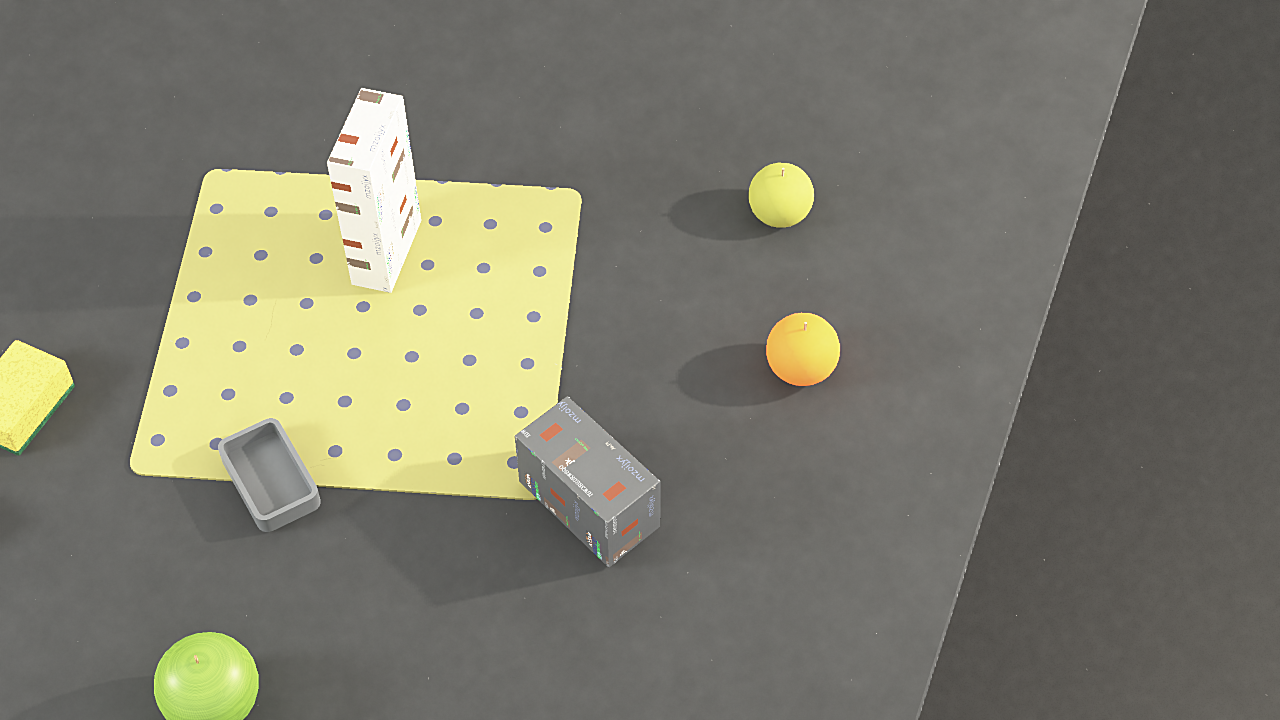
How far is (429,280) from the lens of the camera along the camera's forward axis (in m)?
1.91

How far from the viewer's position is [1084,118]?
79.74 inches

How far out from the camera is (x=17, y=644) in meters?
1.70

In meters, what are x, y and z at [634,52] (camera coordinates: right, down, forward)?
(-0.006, -0.317, 2.081)

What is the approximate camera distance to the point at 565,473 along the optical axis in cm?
169.6

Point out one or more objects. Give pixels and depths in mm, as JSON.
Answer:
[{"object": "tray", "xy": [269, 474], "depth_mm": 1783}, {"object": "box", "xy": [588, 481], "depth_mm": 1691}]

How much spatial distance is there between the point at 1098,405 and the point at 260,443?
1418 millimetres

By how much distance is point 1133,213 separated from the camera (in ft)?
9.92

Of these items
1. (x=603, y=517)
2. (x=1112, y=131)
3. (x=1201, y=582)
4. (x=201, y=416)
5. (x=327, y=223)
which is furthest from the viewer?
(x=1112, y=131)

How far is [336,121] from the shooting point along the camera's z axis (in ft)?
6.66

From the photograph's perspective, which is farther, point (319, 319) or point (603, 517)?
point (319, 319)

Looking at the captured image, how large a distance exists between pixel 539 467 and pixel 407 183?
0.33 m

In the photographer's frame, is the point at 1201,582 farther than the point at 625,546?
Yes

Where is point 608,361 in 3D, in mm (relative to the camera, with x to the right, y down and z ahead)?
(-29, 1, 1858)

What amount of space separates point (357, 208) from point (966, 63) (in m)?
0.67

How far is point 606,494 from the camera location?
1.68m

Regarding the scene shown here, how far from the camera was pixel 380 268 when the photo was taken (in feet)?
6.14

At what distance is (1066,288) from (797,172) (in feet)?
3.72
